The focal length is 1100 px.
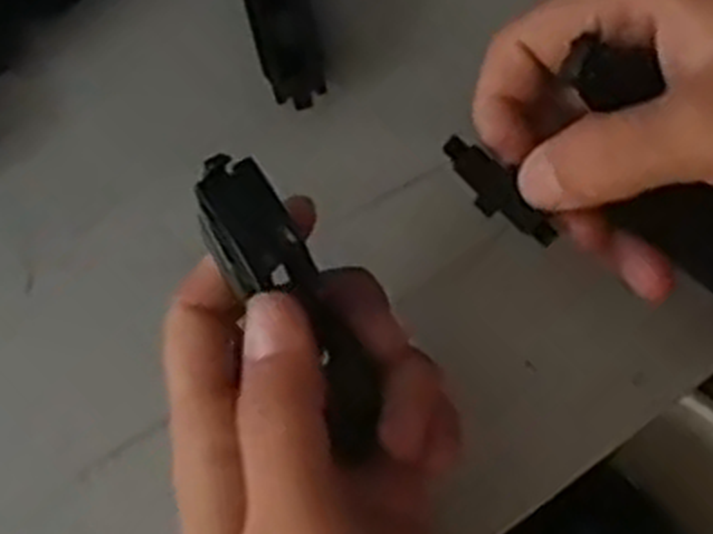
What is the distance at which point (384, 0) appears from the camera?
13.69 inches

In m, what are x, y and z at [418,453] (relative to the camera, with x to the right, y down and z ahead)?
(0.015, 0.044, 0.267)

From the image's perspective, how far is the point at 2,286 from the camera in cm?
32.9

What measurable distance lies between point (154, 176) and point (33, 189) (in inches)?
1.47

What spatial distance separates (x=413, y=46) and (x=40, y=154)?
0.121 meters

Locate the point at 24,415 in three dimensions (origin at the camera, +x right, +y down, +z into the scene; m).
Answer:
(-0.095, 0.042, 0.321)

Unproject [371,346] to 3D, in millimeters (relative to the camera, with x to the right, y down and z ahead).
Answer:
(4, 19, 271)

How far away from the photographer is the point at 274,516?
232 millimetres

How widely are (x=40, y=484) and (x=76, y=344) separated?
0.040 meters

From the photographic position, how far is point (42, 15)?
34.2 cm

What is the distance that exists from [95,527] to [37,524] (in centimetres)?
1.6

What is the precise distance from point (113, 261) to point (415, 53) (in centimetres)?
11.4

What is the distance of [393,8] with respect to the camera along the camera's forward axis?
1.140 feet

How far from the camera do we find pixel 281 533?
0.231m

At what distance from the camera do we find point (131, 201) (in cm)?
33.5

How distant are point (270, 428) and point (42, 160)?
14.6 centimetres

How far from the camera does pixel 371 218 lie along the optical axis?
33.4cm

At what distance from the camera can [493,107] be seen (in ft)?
0.922
